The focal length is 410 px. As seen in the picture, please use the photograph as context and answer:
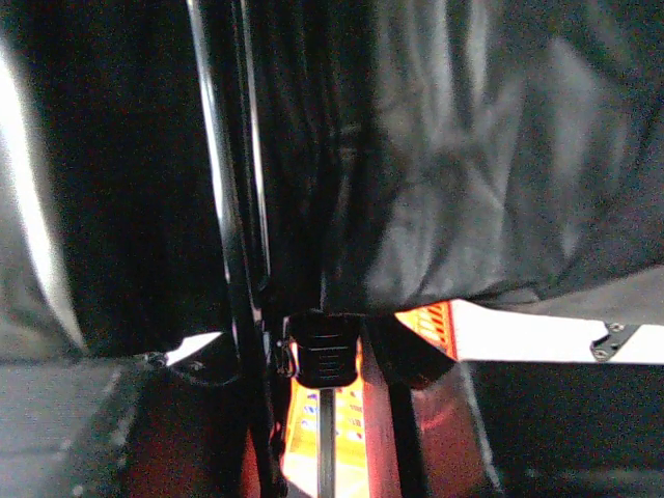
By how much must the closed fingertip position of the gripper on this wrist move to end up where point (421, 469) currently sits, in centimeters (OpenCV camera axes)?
(1.6, 1.4, -9.0)

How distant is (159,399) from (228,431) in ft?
0.066

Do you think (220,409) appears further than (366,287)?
No

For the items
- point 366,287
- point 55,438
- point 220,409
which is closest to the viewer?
point 55,438

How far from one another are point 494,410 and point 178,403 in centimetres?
3.2

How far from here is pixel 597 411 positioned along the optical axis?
0.032 m

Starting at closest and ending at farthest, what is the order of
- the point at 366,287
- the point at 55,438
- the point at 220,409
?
the point at 55,438
the point at 220,409
the point at 366,287

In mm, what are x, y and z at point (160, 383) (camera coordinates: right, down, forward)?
(-17, 13, 40)

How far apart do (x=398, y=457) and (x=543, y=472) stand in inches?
1.47

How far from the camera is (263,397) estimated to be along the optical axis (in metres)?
0.084

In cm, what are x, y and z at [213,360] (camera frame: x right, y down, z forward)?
(-2.4, 2.2, 8.1)

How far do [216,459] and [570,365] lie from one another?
0.050 metres

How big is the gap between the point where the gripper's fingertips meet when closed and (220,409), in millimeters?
97

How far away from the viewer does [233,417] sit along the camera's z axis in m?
0.060

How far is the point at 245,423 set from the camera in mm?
69

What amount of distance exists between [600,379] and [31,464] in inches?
1.76

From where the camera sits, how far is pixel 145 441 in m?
0.040

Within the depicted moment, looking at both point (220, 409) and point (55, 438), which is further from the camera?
point (220, 409)

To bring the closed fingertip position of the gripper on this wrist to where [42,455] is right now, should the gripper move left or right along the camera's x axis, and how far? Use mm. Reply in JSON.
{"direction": "left", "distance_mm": 19}

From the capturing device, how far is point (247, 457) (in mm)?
70

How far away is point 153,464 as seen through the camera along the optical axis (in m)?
0.041

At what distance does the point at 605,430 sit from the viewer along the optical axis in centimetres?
3.1

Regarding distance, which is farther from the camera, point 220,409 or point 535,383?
point 220,409

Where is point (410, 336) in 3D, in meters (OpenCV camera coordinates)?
(0.018, 0.021, 0.097)

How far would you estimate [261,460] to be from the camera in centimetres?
8.5

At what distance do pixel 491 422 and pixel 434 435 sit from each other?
17mm
